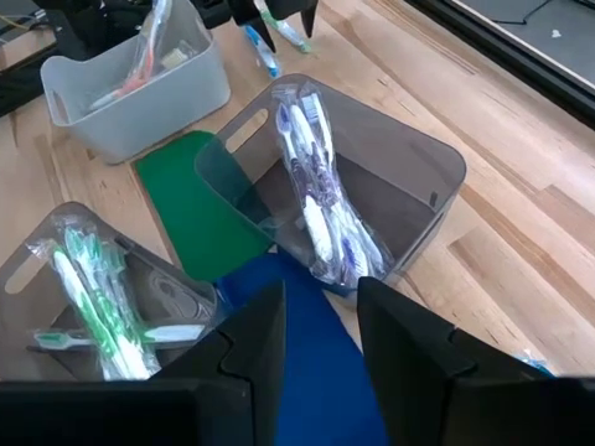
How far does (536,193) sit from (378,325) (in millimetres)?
342

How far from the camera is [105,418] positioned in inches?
1.38

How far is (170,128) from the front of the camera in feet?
1.559

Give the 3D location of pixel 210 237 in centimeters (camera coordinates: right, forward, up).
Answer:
(-8.9, 40.7, -1.4)

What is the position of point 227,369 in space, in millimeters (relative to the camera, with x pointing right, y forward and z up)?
(-10, 60, -22)

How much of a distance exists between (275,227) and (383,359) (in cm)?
31.4

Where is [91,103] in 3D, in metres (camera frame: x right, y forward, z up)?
(-0.270, 0.518, 0.157)

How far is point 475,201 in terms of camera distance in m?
0.371

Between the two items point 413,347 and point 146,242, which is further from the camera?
point 146,242

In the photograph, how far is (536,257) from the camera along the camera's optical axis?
33.7cm

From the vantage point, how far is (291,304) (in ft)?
1.162

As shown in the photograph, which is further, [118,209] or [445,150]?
[118,209]

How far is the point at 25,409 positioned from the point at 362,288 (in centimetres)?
7.7

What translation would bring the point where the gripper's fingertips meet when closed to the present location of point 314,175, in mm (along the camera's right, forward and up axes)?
(5, 216, 57)

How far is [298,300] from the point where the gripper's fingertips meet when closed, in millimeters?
250

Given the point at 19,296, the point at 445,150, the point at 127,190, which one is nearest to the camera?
the point at 445,150

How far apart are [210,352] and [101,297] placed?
1.048ft

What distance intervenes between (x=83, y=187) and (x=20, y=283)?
0.520 feet

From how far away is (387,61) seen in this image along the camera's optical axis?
0.477 metres

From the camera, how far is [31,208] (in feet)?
1.563

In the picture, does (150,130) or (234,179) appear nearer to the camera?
(234,179)

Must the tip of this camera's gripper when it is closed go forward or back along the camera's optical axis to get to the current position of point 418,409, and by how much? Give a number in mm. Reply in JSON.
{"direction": "back", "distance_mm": 39}

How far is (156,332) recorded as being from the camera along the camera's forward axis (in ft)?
1.109

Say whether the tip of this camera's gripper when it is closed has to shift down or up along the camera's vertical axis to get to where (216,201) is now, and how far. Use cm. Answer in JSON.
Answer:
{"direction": "up", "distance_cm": 4.1}

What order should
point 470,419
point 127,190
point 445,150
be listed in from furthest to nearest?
point 127,190, point 445,150, point 470,419

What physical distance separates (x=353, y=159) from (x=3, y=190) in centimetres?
44.4

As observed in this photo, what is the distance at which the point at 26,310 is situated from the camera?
36.3cm
